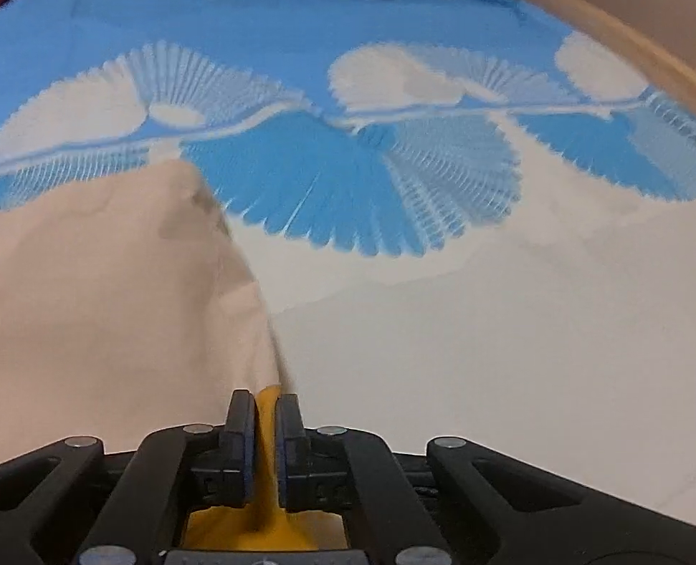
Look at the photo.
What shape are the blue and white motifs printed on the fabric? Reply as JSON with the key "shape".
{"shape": "fan"}
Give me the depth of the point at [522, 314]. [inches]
11.2
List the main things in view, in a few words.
black gripper, beige and yellow cloth, blue-and-white patterned fabric
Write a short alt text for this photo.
Robot gripper pinching a beige and yellow cloth
